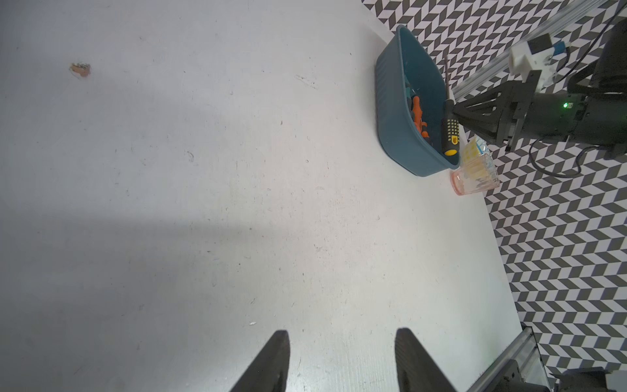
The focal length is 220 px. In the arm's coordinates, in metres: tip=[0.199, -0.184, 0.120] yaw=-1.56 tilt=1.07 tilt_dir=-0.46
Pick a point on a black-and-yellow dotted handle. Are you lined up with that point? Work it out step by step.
Black-and-yellow dotted handle: pixel (450, 136)
Spot straight below the gripper: (242, 322)
Offset right in the picture ~ 0.291 m
Offset up in the picture ~ 0.272 m
Picture right, in the arm's axes = (cos(yaw), sin(yaw)) = (cos(-1.56), sin(-1.56)) = (0.011, -1.000)
Picture up, in the arm's axes = (-sin(yaw), cos(yaw)) = (1.000, 0.011)
Move = offset right * picture right + offset up * picture up = 0.291 * (0.011, -1.000) + 0.272 * (1.000, 0.011) = (0.275, -0.288) m
New position = tip + move = (0.199, -0.184) + (0.275, -0.288) = (0.474, -0.472) m
Length of the move = sqrt(0.275**2 + (-0.288)**2) = 0.398 m
Lined up (within 0.02 m)? 0.398 >= 0.02, so no
